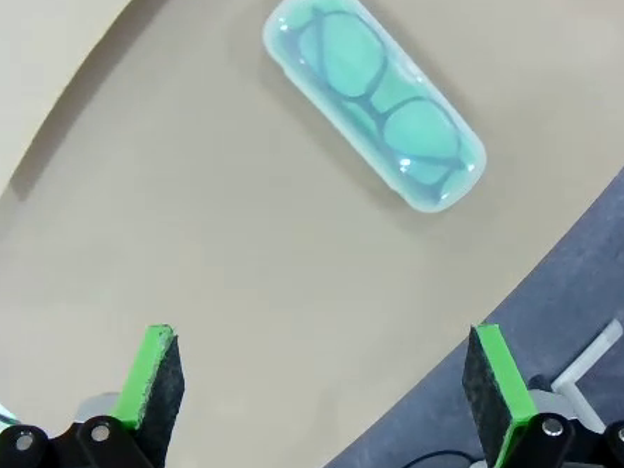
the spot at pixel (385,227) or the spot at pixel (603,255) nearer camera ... the spot at pixel (385,227)
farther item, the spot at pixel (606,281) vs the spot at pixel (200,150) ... the spot at pixel (606,281)
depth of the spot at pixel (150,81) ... 31.6 cm
